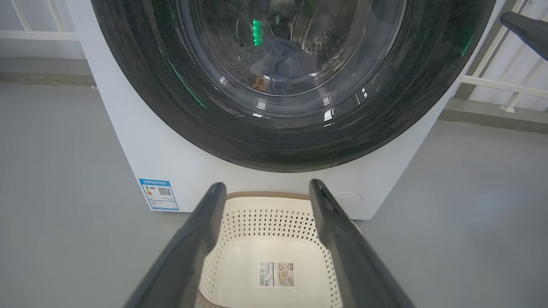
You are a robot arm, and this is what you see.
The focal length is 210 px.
In this photo, of the surface at x=126, y=176 and the surface at x=263, y=211, the more distant one is the surface at x=126, y=176.
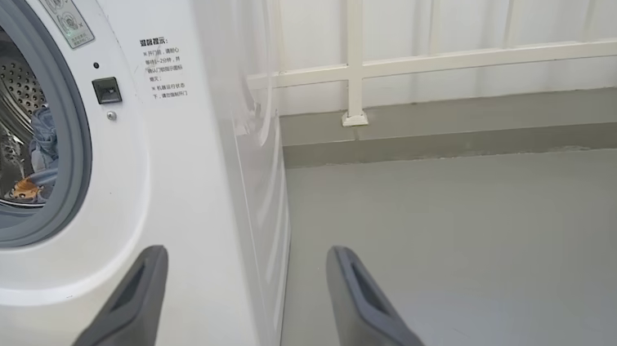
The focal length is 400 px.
In this photo, of the surface at x=389, y=172 and the surface at x=270, y=161, the more distant one is the surface at x=389, y=172.
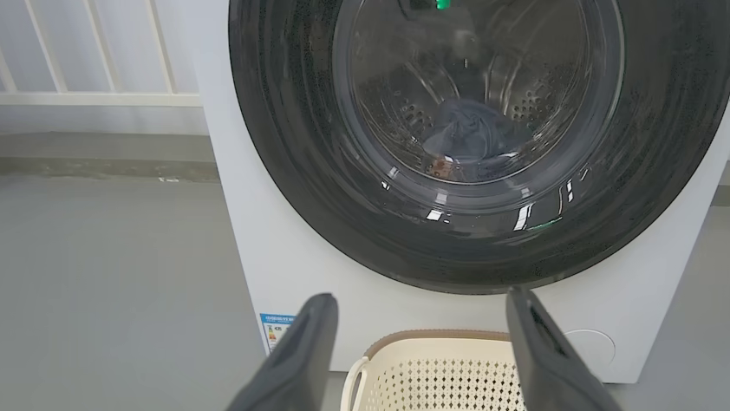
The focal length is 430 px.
In this photo, of the surface at x=3, y=122 and the surface at x=444, y=255, the more distant one is the surface at x=3, y=122.
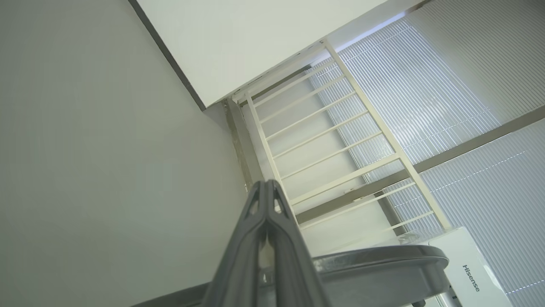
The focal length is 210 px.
In this photo, of the surface at x=127, y=31 and the surface at x=82, y=171, the more distant one is the surface at x=127, y=31.
